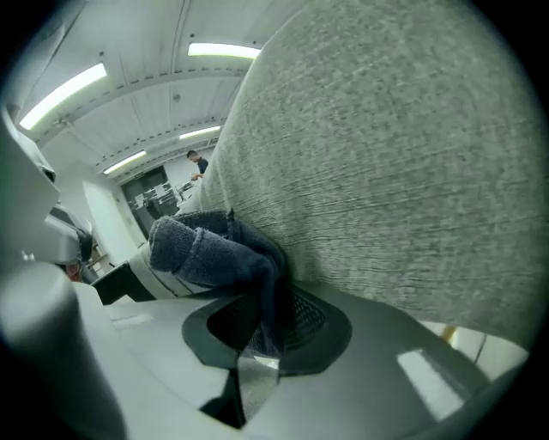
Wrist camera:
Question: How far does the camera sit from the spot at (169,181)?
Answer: Close to 406.5 cm.

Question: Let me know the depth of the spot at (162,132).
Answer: Estimated at 249.1 cm.

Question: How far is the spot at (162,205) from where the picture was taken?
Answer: Approximately 407.3 cm.

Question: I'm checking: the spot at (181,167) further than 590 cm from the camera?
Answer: No

